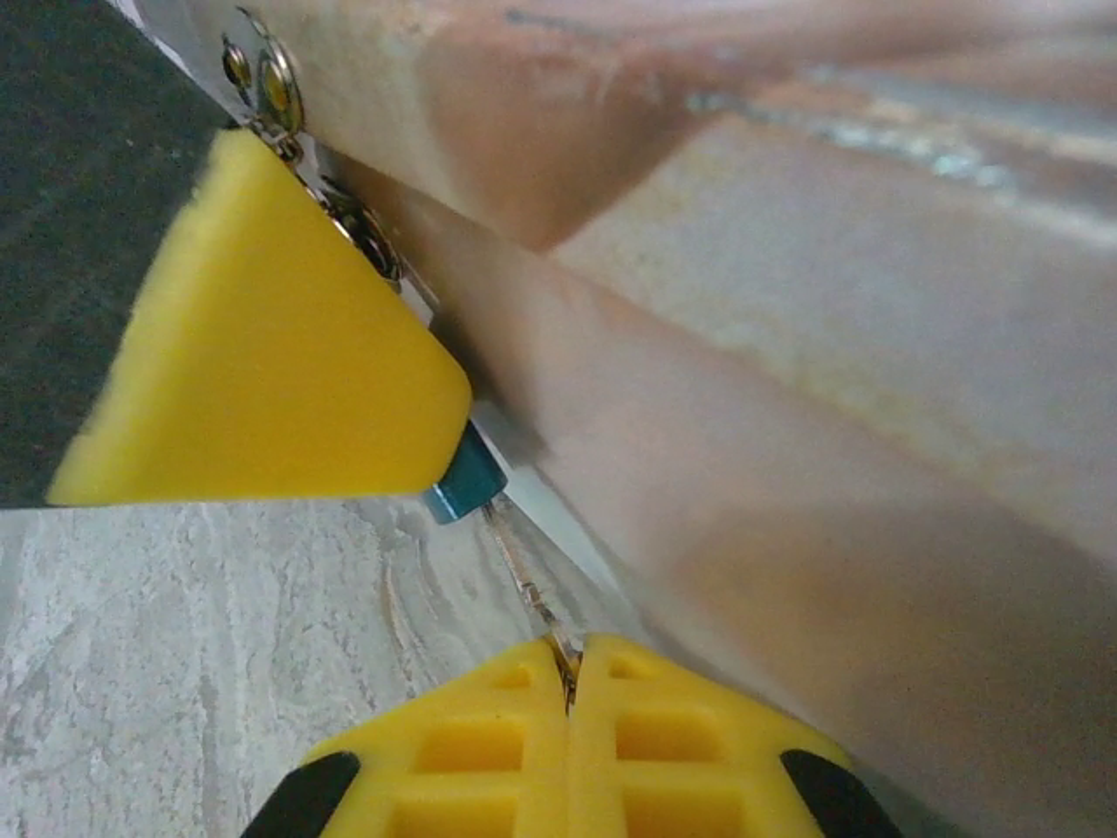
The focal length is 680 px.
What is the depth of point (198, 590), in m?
0.203
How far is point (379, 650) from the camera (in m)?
0.167
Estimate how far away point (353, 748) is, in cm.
6.5
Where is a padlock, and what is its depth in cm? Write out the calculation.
Pixel: (458, 480)
Opposite edges: (423, 496), (491, 455)
Size in the image = sqrt((491 - 423)^2 + (496 - 455)^2) = 79 px
True size ≈ 1.0 cm
Distance from the camera = focal length * true size / size in the image = 680 * 1.0 / 79 = 8.6 cm
